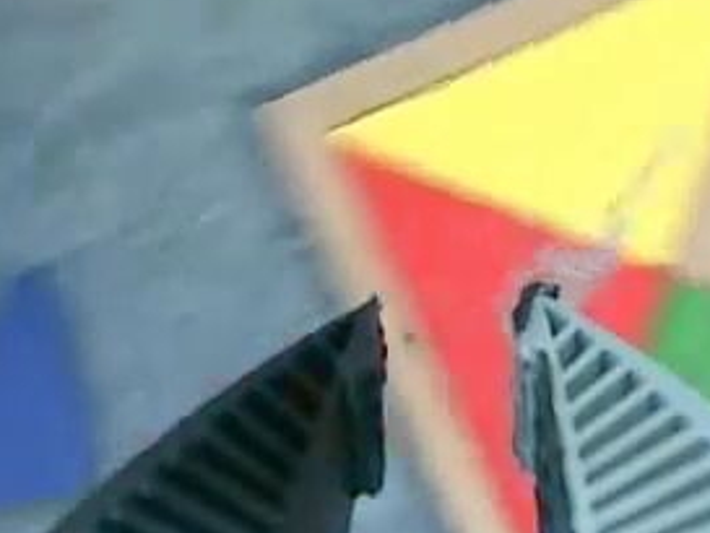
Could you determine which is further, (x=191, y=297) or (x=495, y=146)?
(x=191, y=297)

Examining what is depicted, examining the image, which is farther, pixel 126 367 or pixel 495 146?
pixel 126 367

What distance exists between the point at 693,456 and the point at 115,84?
0.17 metres

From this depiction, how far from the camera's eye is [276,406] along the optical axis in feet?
0.36

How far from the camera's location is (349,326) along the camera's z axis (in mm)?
125

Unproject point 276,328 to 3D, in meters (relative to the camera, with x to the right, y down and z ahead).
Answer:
(-0.015, 0.012, 0.238)

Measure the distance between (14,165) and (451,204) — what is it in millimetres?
89

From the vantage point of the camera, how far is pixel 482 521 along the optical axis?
0.23 m

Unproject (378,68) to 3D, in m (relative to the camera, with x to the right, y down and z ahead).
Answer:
(0.004, -0.038, 0.222)

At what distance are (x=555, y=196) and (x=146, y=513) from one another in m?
0.14

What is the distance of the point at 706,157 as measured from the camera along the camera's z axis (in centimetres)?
21.5

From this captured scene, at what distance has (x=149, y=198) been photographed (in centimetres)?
23.8

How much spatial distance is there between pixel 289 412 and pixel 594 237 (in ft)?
0.40

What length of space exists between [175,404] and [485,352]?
0.06 meters

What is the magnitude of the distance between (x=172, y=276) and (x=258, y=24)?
0.05 m

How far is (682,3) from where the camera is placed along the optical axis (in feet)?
0.69

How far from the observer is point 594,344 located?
11.5 cm

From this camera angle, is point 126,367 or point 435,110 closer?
point 435,110

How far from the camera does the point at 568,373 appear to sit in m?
0.11

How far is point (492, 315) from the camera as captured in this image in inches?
8.83

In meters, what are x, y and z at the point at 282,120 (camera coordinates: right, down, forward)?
(-0.014, -0.028, 0.226)
